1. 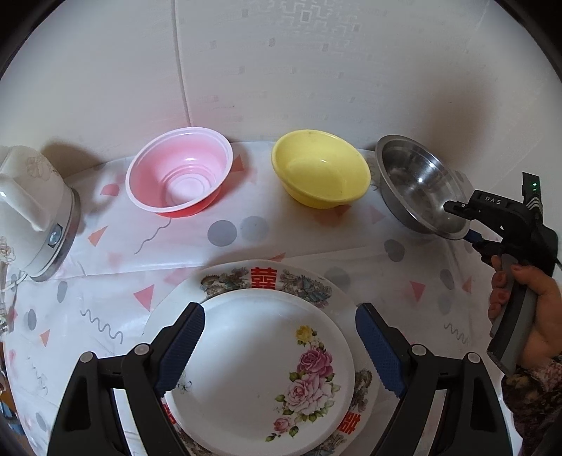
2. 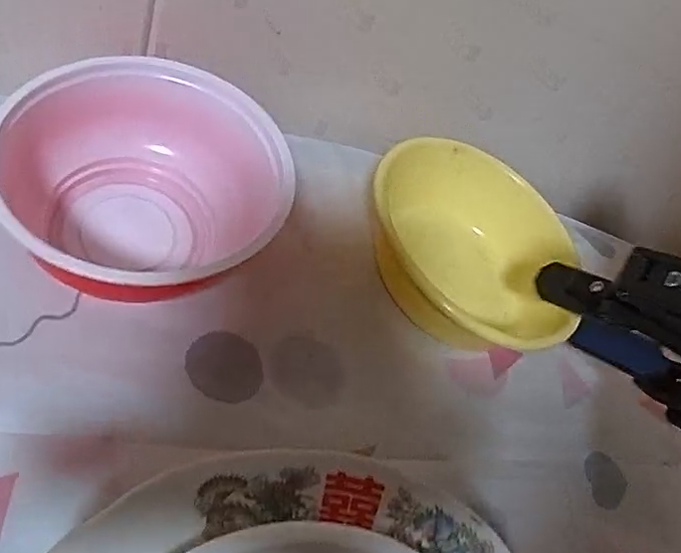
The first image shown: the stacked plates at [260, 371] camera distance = 161 millimeters
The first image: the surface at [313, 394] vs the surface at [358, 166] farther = the surface at [358, 166]
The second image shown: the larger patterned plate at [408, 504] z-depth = 192 millimeters
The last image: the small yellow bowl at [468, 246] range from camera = 327 millimeters
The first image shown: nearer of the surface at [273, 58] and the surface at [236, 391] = the surface at [236, 391]
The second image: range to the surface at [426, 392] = 264 millimeters
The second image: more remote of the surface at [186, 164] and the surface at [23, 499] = the surface at [186, 164]
